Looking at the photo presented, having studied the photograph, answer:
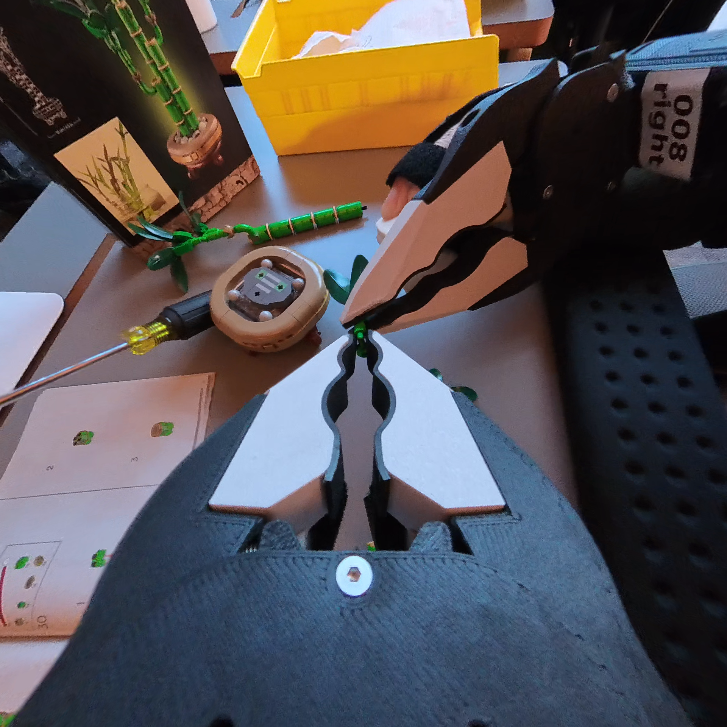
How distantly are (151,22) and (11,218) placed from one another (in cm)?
223.1

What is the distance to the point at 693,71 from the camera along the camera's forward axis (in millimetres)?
110

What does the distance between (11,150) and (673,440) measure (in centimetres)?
335.1

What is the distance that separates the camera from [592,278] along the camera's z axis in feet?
0.864

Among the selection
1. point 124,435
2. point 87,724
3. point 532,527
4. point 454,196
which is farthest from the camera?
point 124,435

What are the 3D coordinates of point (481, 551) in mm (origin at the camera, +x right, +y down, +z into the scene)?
(22, 35, 57)

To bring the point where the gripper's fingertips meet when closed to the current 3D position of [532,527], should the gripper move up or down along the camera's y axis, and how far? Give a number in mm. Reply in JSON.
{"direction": "down", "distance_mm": 47}

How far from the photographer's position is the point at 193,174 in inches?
13.63

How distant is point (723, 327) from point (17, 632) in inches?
23.92

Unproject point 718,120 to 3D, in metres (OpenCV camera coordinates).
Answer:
(0.126, -0.086, 0.108)

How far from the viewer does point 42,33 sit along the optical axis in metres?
0.224

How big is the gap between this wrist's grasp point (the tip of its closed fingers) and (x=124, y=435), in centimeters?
25.3

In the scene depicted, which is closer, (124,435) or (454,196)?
(454,196)

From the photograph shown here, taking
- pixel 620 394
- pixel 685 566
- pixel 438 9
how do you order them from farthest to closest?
pixel 438 9
pixel 620 394
pixel 685 566

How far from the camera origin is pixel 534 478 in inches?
2.75

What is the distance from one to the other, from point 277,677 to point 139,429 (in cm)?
29.8

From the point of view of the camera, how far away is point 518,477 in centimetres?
7.0

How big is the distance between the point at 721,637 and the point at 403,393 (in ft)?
0.757

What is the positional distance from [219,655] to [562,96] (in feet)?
0.647

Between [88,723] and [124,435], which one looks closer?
[88,723]

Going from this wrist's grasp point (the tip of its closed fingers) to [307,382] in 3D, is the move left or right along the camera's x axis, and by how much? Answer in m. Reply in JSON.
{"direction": "left", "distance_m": 0.018}

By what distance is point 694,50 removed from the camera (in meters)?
0.115

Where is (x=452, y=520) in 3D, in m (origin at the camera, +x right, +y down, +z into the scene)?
(0.018, 0.032, 0.063)

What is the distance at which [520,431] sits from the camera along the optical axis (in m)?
0.236

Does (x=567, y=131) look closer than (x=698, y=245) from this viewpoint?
Yes

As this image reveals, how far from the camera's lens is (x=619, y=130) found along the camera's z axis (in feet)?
0.461

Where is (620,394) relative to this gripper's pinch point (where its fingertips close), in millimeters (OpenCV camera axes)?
(185, 37, 66)
